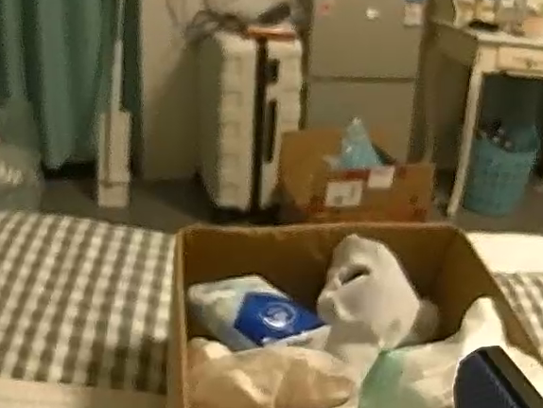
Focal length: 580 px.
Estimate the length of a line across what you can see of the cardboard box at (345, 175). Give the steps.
Actual span: about 47.5 cm
Edges: (278, 175), (433, 175)
Span in the image = 433 - 278 = 155 px
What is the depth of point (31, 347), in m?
0.417
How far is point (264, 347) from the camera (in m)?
0.278
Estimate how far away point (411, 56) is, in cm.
183.5
